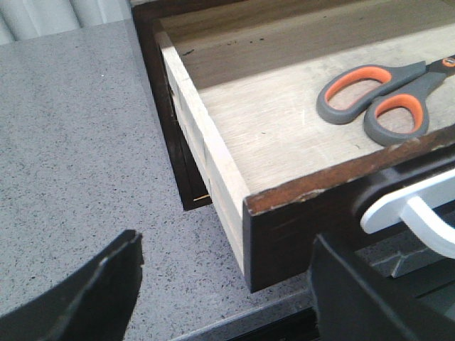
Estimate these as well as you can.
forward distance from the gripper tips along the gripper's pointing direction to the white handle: 1.7 inches
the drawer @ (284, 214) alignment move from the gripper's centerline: right by 0.9 inches, then up by 0.1 inches
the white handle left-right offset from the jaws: right by 3.3 inches
